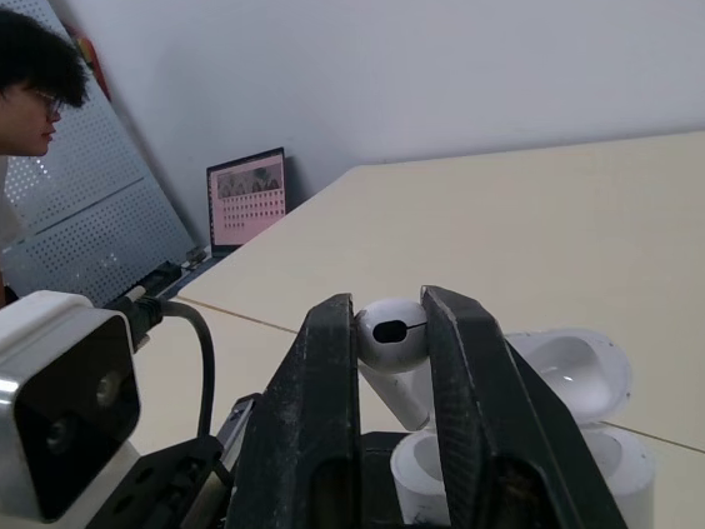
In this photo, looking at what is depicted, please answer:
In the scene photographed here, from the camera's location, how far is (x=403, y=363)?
94mm

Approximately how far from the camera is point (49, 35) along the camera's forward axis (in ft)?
2.718

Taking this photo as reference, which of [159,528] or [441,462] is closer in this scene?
[441,462]

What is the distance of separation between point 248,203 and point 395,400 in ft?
3.493

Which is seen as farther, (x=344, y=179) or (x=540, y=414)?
(x=344, y=179)

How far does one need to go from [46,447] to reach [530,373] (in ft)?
0.336

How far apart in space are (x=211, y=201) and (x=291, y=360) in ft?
4.074

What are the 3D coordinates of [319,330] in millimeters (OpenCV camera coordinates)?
(-6, 11, 80)

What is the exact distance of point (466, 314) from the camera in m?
0.082

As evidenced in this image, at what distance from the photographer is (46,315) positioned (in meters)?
0.120

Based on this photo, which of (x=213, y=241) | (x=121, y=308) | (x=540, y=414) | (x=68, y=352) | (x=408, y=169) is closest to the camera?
(x=540, y=414)

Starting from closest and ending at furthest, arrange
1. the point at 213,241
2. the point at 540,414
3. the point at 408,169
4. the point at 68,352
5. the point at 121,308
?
the point at 540,414 < the point at 68,352 < the point at 121,308 < the point at 408,169 < the point at 213,241

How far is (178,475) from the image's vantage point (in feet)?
0.435

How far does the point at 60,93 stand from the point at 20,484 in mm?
939

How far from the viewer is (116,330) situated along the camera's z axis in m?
0.130

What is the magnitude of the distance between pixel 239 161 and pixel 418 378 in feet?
3.603

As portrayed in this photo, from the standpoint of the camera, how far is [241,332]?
1.666 ft

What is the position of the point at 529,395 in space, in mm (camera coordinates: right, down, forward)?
(24, 18, 65)

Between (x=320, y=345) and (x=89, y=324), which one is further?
(x=89, y=324)

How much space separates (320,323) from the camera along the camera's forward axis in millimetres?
82

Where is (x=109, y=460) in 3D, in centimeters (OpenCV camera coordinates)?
(-6.4, 5.2, 12.6)

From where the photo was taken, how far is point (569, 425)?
0.207 feet
